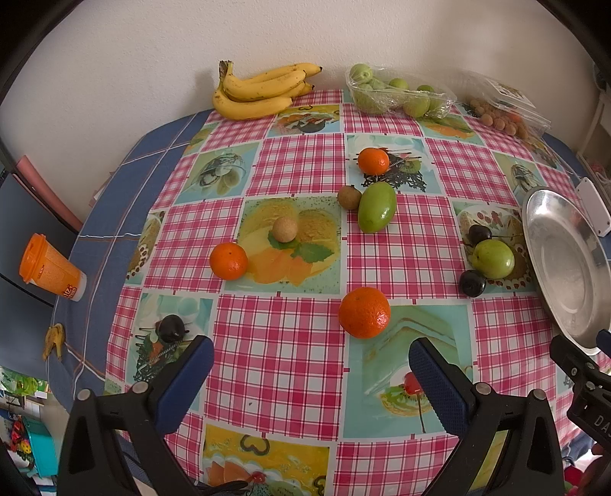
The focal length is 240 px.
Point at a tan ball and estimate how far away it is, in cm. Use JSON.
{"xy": [285, 229], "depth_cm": 22.2}
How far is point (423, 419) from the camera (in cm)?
14.5
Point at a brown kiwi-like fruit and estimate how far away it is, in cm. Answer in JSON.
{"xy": [348, 197], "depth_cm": 22.7}
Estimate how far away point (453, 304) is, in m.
0.185
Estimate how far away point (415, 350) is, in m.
0.098
